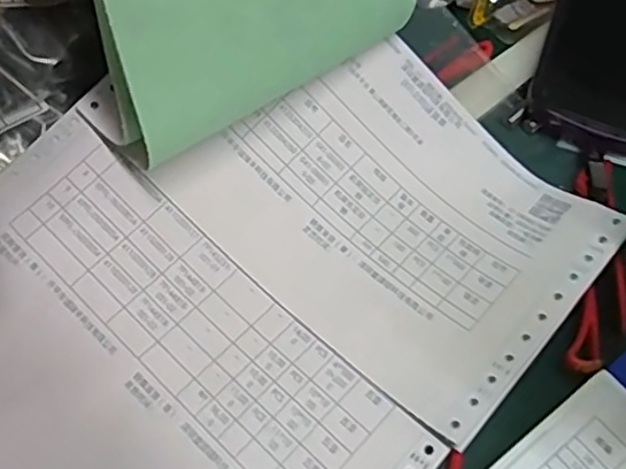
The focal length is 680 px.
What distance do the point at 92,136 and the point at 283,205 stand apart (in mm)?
98

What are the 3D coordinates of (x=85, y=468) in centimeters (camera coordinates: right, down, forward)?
(-9.1, 9.3, 27.8)

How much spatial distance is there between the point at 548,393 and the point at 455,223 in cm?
9.3

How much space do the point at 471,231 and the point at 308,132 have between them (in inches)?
3.72

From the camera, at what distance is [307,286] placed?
317mm

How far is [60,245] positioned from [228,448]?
125mm

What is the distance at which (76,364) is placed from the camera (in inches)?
11.84

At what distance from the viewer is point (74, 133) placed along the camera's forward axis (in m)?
0.331

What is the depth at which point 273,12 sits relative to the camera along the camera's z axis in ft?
0.882

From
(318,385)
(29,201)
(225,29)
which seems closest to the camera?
(225,29)

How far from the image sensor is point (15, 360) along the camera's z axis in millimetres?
301

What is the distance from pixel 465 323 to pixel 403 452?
0.205ft

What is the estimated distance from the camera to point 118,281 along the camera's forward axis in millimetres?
318

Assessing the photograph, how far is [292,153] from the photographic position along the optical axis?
33.7 cm

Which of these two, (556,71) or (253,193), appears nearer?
(253,193)

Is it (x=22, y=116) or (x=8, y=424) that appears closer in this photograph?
(x=8, y=424)

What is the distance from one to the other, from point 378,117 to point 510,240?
90 mm

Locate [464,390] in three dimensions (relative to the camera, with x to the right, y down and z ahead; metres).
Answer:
(0.063, 0.064, 0.279)

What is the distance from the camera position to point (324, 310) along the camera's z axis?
31.1cm

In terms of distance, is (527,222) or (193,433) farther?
(527,222)

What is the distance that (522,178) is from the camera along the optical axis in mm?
340

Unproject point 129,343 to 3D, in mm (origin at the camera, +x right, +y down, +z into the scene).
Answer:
(-81, 48, 306)

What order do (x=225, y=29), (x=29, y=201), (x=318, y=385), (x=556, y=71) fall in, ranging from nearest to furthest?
1. (x=225, y=29)
2. (x=318, y=385)
3. (x=29, y=201)
4. (x=556, y=71)
